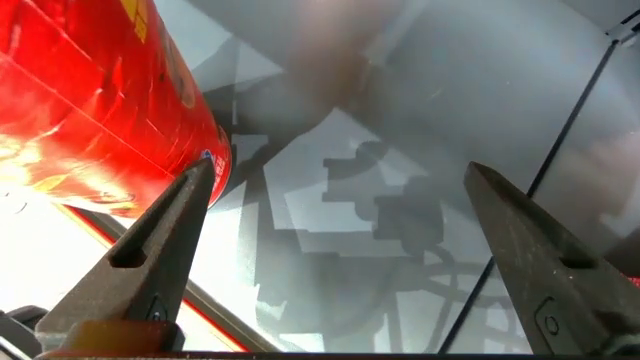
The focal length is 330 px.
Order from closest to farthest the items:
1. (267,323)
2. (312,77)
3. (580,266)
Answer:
(580,266), (267,323), (312,77)

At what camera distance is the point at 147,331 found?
60mm

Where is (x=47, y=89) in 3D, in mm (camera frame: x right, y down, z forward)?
(-53, -17, 63)

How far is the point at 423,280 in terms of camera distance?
18.2 centimetres

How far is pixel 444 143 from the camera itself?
0.208m

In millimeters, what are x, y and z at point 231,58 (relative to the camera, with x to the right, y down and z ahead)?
(-57, -74, 207)

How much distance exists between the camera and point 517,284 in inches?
3.54

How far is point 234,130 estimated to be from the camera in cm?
19.4

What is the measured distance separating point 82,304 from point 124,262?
0.013 meters

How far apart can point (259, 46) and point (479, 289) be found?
19.7cm

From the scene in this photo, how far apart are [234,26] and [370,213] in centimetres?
14.8

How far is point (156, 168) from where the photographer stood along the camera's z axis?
4.10 inches

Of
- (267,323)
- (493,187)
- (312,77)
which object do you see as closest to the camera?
(493,187)

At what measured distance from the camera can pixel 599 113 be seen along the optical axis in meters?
0.226

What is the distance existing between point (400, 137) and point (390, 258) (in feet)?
0.243

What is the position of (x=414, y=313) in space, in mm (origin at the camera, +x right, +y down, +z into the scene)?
(50, 74, 176)

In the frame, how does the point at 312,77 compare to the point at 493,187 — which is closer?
the point at 493,187

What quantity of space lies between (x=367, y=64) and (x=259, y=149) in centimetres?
9.1

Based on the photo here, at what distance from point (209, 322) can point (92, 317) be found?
0.115 m

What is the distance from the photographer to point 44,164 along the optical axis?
0.074 meters

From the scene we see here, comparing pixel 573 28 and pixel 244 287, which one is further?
pixel 573 28

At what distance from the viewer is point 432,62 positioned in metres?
0.223

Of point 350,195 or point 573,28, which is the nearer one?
point 350,195
